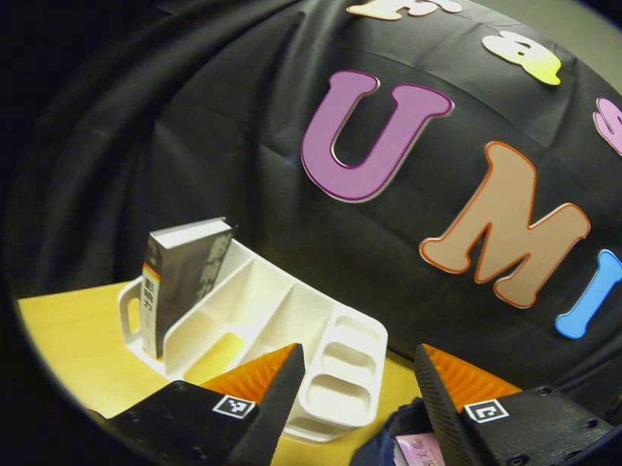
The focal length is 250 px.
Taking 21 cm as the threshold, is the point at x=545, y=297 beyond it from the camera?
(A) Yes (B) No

A

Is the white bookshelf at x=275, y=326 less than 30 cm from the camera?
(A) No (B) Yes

A

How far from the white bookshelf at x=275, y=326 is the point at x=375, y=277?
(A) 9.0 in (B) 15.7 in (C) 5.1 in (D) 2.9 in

A

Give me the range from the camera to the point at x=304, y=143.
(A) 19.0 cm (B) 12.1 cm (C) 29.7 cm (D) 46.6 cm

D

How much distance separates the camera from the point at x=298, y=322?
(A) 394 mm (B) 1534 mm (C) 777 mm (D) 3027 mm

A

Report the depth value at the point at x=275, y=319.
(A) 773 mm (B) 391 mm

B

